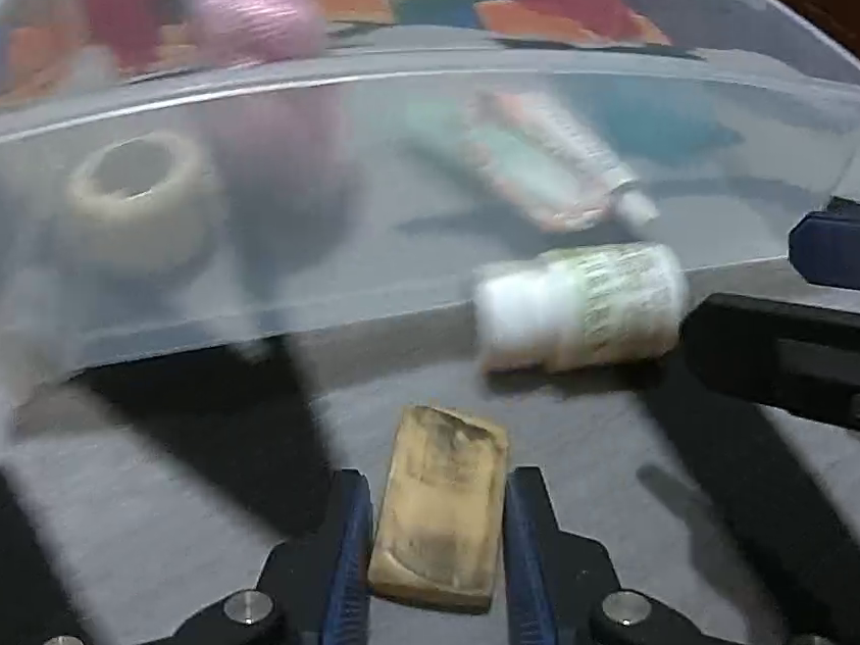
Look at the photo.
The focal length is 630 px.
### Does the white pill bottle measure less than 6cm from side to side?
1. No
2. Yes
2.

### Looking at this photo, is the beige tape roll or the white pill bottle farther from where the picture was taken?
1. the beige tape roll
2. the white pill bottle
2.

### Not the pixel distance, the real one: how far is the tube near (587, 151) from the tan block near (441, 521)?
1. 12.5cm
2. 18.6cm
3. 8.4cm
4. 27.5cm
3.

